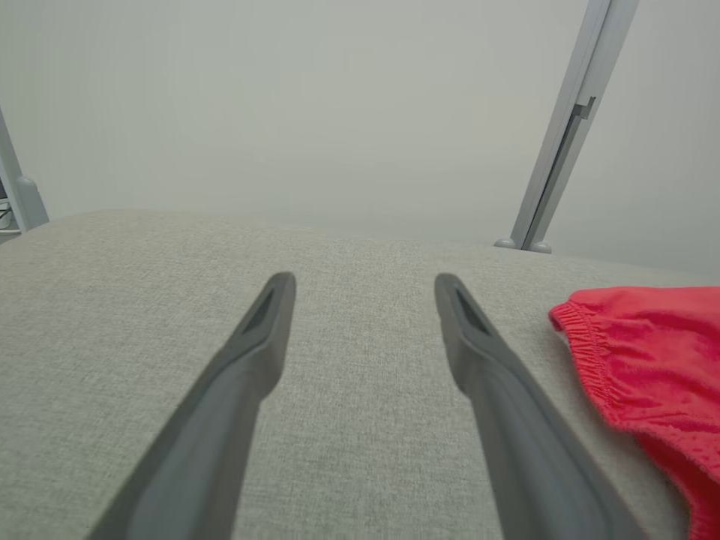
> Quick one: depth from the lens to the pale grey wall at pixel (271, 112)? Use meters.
approx. 0.619m
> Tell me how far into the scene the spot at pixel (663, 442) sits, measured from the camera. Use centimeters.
approx. 16.1cm
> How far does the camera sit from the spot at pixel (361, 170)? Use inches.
approx. 25.7in
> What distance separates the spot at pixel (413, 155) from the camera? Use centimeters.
approx. 62.7cm
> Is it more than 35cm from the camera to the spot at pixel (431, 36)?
yes
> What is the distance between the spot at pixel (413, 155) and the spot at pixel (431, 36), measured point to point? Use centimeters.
approx. 18.0cm
